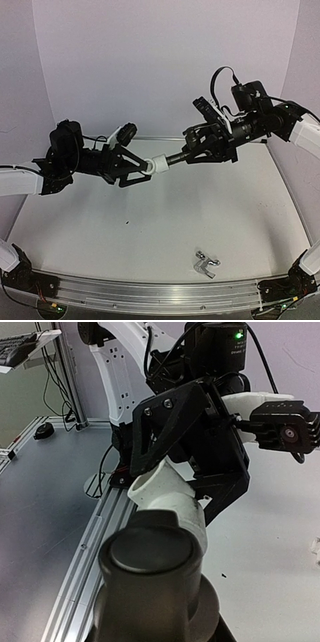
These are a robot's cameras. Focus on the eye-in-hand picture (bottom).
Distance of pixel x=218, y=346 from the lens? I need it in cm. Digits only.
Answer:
20.9
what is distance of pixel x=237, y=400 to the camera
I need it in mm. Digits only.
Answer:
201
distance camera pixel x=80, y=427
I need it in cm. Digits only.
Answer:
83.0
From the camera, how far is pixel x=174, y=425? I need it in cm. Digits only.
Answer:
16.1
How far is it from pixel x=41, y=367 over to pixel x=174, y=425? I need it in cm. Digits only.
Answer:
132.1
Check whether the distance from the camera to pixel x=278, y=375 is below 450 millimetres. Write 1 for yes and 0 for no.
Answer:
0
